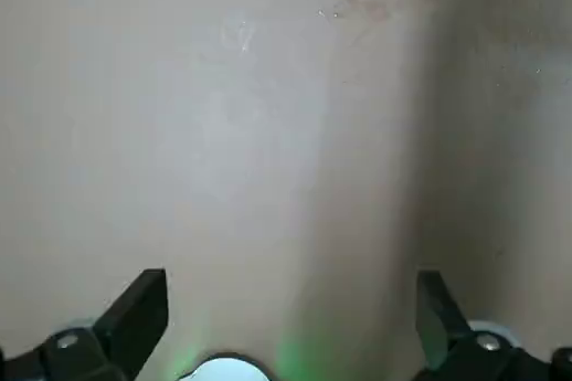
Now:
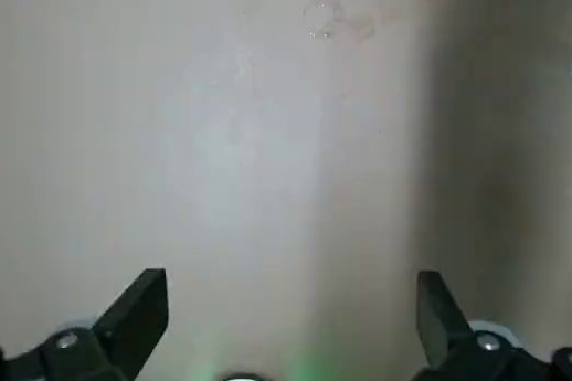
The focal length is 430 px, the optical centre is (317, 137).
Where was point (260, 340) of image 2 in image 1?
[247, 322]
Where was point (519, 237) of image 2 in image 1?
[516, 236]
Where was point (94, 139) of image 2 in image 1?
[84, 110]
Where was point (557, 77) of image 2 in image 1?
[570, 76]
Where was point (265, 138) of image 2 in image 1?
[264, 120]
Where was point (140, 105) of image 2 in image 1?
[134, 77]
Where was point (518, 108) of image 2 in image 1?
[528, 105]
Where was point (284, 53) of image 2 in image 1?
[289, 32]
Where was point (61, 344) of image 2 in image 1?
on the gripper
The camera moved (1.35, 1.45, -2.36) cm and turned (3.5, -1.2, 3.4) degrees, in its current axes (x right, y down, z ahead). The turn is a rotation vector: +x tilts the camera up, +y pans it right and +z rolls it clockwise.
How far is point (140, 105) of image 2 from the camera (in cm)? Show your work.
Same point in image 1: (134, 77)
Lens distortion: small
Corrected for the turn = (134, 77) rotated by (-3.5, 1.2, -3.4) degrees = (143, 114)
Shift in y = 114 − 105 = 9 px, too small to triangulate
Estimated depth ≈ 61.8 cm
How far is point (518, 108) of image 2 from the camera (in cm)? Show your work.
Same point in image 1: (528, 105)
Lens distortion: small
Corrected for the turn = (528, 105) rotated by (-3.5, 1.2, -3.4) degrees = (537, 118)
Shift in x = 537 − 518 = 19 px
Pixels from centre = 537 − 317 = 220 px
Depth = (focal length × move right − pixels from centre × move ahead) ÷ shift = (430 × 1.35 − 220 × (-2.36)) ÷ 19 = (580.5 − (-519.2)) ÷ 19 = 1099.7 ÷ 19 = 57.9 cm
